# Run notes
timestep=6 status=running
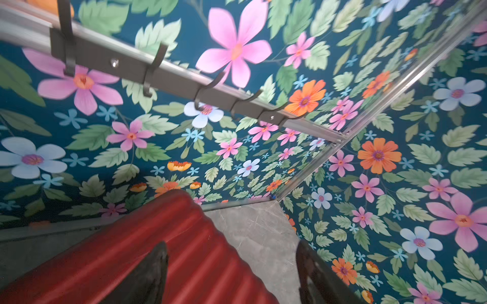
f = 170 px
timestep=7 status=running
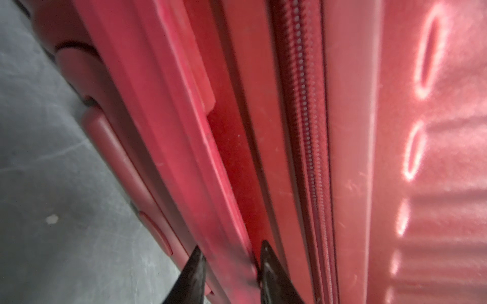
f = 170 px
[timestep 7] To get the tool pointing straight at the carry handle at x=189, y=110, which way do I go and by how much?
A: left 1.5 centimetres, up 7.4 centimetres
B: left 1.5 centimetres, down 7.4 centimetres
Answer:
A
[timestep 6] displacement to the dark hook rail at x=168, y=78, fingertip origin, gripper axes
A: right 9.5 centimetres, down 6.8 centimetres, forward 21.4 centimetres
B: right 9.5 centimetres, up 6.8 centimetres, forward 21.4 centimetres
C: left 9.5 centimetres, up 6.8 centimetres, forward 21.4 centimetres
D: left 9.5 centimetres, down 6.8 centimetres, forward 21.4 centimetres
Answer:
C
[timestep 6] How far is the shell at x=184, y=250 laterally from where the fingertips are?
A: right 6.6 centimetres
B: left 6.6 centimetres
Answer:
B
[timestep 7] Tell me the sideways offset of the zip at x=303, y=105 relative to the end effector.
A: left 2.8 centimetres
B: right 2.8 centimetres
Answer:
B
